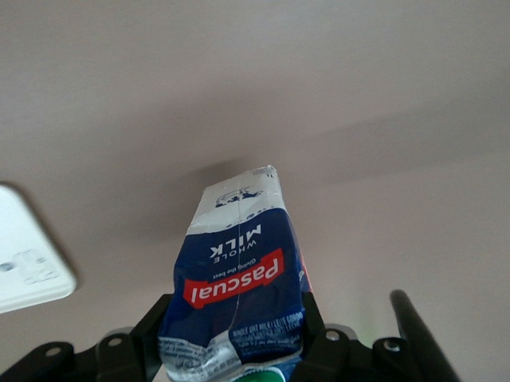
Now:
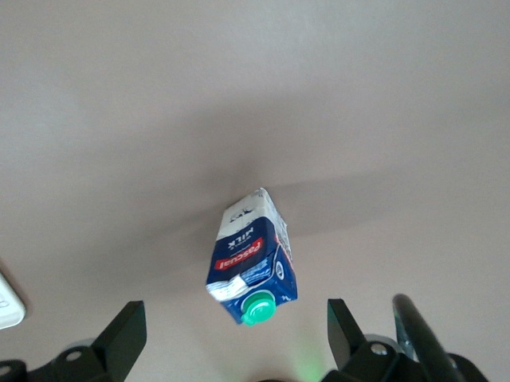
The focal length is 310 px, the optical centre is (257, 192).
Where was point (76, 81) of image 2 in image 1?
[147, 26]
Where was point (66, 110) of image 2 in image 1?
[134, 59]
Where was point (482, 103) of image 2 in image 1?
out of view
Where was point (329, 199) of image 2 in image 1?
[412, 165]
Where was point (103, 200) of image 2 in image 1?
[167, 163]
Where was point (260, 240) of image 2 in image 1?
moved
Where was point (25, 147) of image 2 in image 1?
[85, 102]
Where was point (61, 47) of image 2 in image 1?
out of view
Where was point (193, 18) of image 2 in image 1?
out of view
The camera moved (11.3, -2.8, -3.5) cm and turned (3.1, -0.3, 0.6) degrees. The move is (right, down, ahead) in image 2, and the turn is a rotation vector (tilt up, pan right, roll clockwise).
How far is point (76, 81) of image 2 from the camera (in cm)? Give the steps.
Same point in image 1: (147, 26)
Lens distortion: small
Corrected for the turn = (147, 26) rotated by (-3.1, 0.3, -0.6) degrees = (150, 48)
Parallax in x = 150 - 76 = 74 px
Pixels from centre = 150 - 257 = -107 px
Depth = (focal length * move right - pixels from centre * move ahead) / parallax = (310 * 11.3 - (-107) * (-3.5)) / 74 = (3503 - 374.5) / 74 = 3128.5 / 74 = 42.3 cm
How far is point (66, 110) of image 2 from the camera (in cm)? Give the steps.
Same point in image 1: (134, 59)
Lens distortion: small
Corrected for the turn = (134, 59) rotated by (-3.1, 0.3, -0.6) degrees = (137, 80)
Parallax in x = 137 - 66 = 71 px
Pixels from centre = 137 - 257 = -120 px
Depth = (focal length * move right - pixels from centre * move ahead) / parallax = (310 * 11.3 - (-120) * (-3.5)) / 71 = (3503 - 420) / 71 = 3083 / 71 = 43.4 cm
